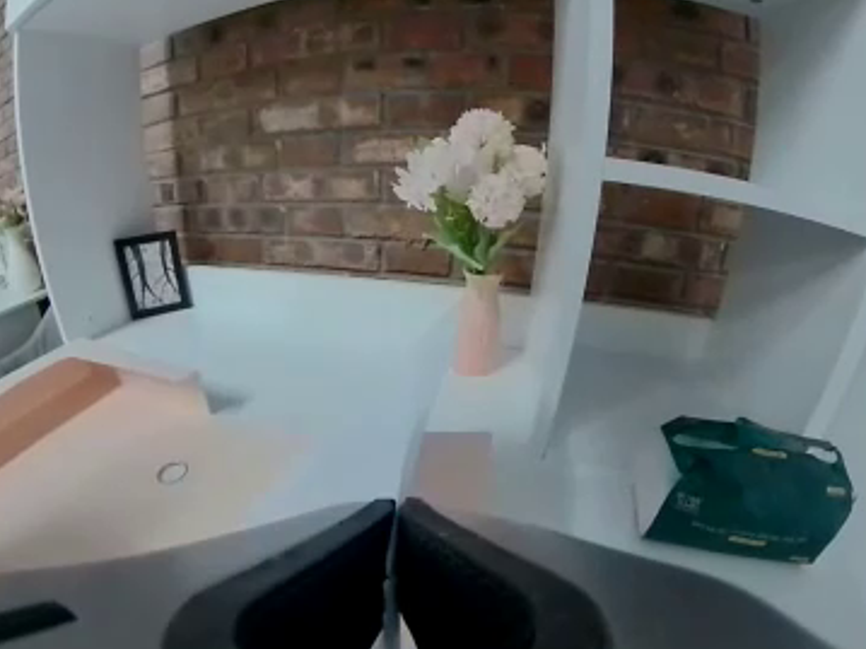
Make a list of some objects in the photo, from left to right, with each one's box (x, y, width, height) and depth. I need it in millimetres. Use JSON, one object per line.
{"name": "black picture frame", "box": [113, 232, 80, 86], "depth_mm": 598}
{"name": "white flower bouquet", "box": [393, 109, 155, 166], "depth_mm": 297}
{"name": "pink vase", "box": [454, 270, 48, 106], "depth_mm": 433}

